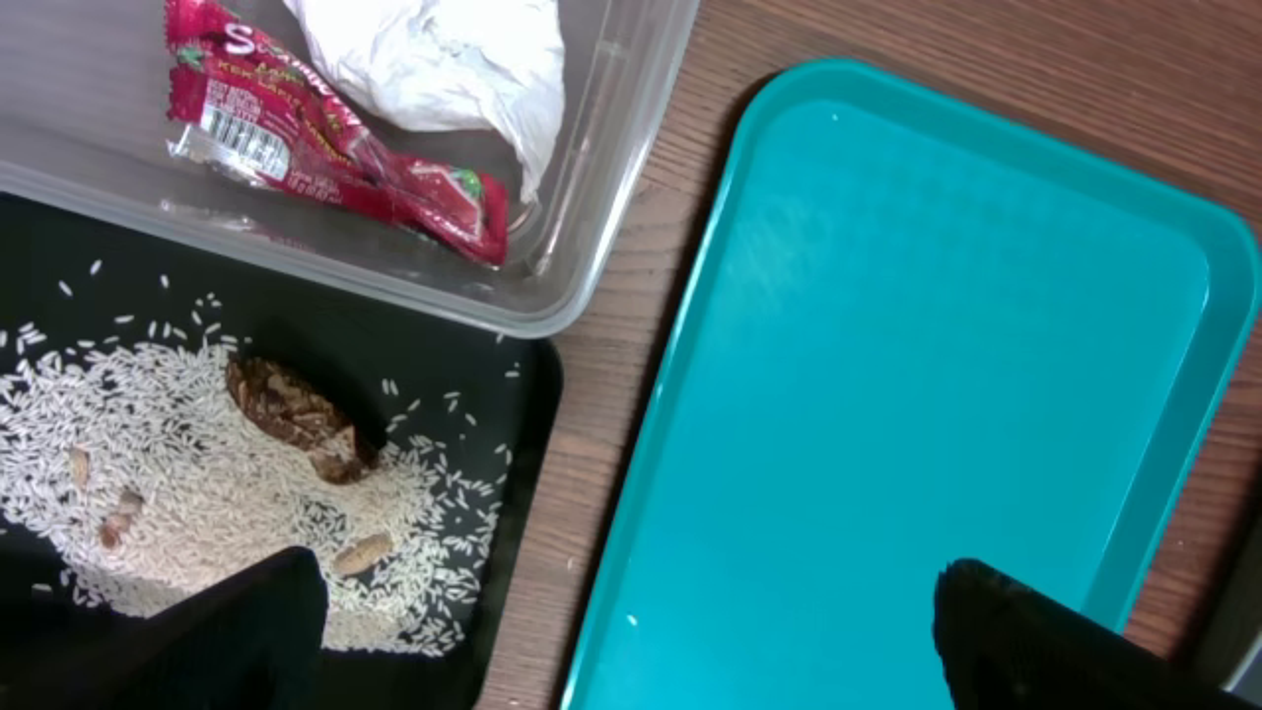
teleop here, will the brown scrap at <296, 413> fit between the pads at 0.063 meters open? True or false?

true

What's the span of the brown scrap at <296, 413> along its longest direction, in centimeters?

7.2 centimeters

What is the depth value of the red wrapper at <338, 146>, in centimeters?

23.0 centimeters

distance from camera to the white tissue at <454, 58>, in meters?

0.241 meters

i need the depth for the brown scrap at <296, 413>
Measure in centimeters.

26.1 centimeters

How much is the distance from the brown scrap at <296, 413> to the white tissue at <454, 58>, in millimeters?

154 millimeters

